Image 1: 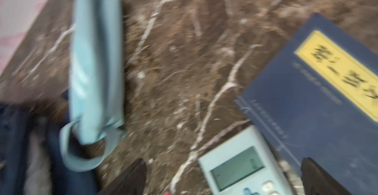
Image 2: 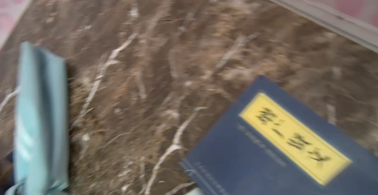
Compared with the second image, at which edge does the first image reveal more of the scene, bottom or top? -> bottom
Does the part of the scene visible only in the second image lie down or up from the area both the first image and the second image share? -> up
